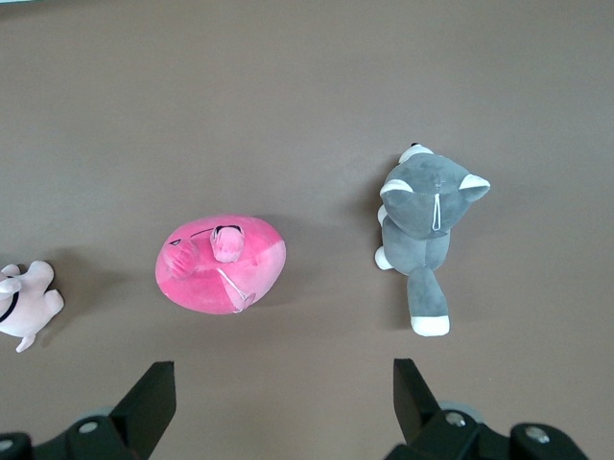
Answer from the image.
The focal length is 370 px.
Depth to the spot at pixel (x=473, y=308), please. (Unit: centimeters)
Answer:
Approx. 62.7 centimeters
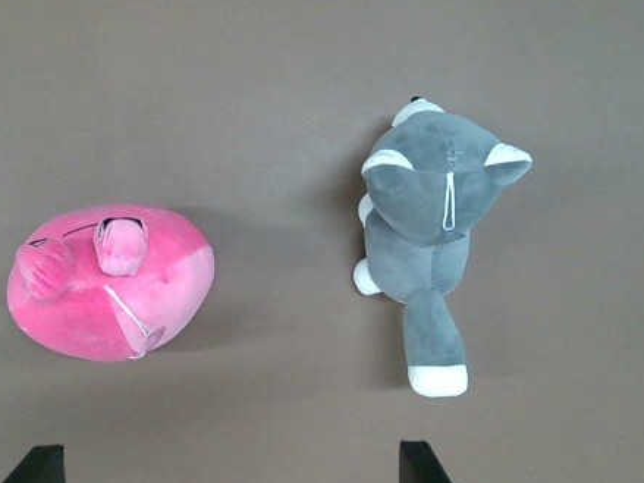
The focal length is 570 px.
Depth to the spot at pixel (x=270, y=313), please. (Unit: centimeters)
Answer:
Approx. 61.3 centimeters
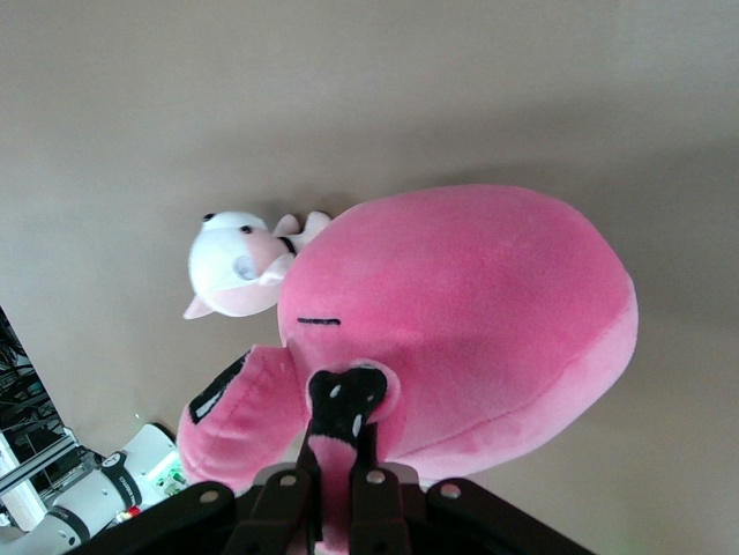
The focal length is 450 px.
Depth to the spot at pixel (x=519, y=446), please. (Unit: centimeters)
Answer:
Approx. 16.8 centimeters
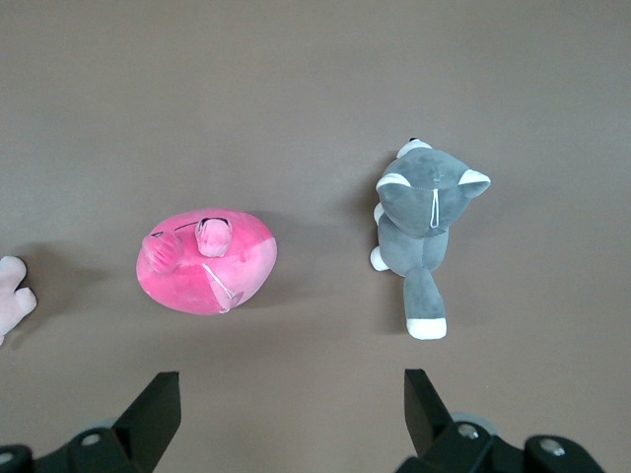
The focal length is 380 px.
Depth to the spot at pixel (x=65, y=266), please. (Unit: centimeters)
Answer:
Approx. 60.6 centimeters
